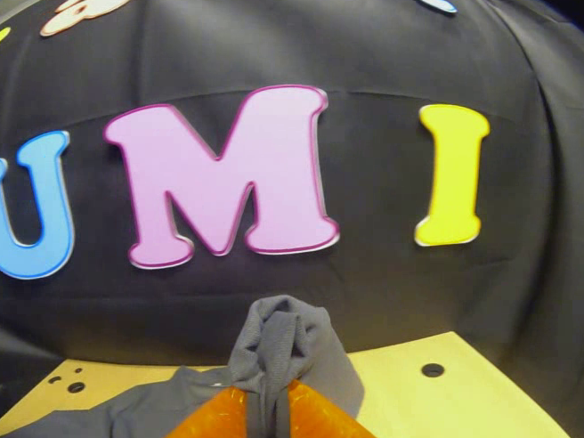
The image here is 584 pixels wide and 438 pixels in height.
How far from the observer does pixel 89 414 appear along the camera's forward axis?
13.10 inches

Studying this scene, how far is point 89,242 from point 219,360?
40.5 centimetres

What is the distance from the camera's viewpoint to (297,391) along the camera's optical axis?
0.363 ft

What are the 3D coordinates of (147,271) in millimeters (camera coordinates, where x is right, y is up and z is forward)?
(-259, -101, 459)

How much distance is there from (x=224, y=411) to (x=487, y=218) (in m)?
0.639

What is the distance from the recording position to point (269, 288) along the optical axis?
501 mm

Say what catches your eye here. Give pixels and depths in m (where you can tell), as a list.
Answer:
- table (473,428)
- garment (90,437): 0.266 m

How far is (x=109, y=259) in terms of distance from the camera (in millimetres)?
443

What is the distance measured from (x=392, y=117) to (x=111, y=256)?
57.1 centimetres

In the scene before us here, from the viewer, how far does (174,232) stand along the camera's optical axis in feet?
1.461

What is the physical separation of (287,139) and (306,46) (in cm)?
20.8

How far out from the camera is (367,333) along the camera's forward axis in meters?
0.569

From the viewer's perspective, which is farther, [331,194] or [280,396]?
[331,194]

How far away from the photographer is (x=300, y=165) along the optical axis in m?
0.445

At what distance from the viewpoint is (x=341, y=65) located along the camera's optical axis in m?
0.428

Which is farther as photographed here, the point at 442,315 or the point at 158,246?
the point at 442,315

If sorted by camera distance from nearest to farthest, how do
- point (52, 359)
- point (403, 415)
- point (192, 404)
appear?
point (403, 415), point (192, 404), point (52, 359)

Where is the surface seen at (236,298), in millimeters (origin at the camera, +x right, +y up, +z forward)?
(-101, -165, 499)
